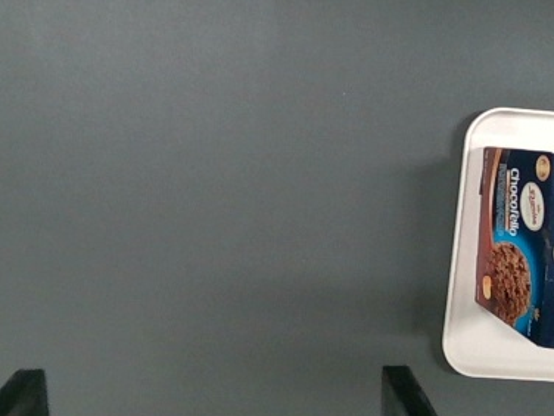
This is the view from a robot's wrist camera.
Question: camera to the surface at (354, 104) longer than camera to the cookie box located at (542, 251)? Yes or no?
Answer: yes

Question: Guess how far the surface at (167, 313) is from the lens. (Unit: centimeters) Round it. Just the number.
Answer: 55

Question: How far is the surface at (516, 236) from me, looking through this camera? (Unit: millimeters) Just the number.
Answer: 472

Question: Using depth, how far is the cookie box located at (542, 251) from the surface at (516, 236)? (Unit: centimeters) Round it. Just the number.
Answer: 5

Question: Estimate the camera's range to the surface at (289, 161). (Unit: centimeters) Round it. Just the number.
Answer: 53

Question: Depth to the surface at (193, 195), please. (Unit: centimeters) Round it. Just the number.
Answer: 53

